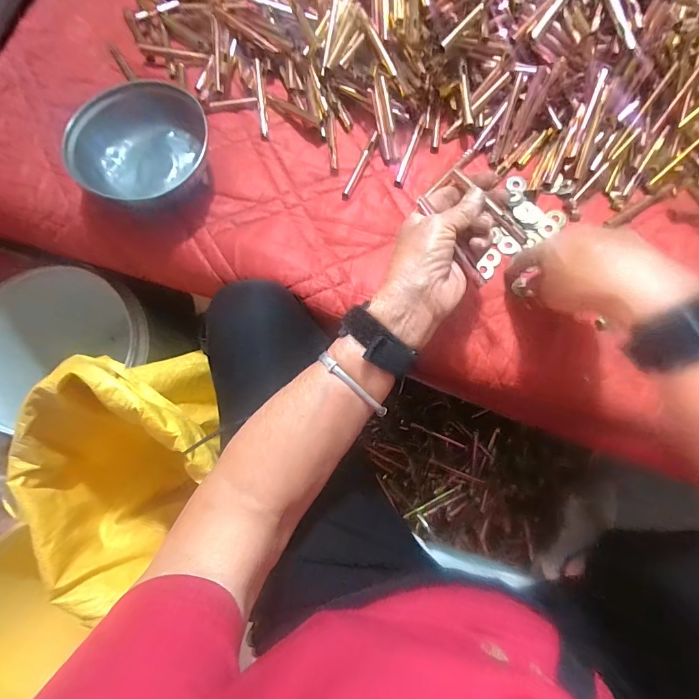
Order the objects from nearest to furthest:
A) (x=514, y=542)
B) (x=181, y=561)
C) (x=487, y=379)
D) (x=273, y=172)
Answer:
(x=181, y=561) → (x=487, y=379) → (x=273, y=172) → (x=514, y=542)

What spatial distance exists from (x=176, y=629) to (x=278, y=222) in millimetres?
364

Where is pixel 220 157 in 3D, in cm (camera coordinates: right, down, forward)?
(-14.7, -21.9, 43.7)

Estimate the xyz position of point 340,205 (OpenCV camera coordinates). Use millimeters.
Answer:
(-10, -160, 427)

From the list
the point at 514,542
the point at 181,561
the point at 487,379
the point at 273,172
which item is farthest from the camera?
the point at 514,542

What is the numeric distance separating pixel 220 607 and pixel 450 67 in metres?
0.548

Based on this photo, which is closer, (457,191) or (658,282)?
(658,282)

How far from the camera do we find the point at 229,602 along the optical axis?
0.696 feet

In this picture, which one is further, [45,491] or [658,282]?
[45,491]

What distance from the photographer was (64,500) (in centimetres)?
46.8

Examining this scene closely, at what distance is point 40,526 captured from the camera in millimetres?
437

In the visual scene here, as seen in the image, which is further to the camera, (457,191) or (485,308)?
(485,308)

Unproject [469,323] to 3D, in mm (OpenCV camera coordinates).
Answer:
(121, -26, 387)

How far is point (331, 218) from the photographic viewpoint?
42.4 centimetres

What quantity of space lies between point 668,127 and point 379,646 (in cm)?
56.9

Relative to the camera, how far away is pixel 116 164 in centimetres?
42.0

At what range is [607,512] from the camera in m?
0.713

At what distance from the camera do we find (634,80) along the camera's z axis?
40.3 cm

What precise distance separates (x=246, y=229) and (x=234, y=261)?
0.142ft

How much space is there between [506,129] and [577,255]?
0.742ft

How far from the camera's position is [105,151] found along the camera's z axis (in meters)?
0.413

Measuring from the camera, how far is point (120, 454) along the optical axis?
56.2 centimetres

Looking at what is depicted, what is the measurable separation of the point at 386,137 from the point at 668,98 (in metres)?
0.302
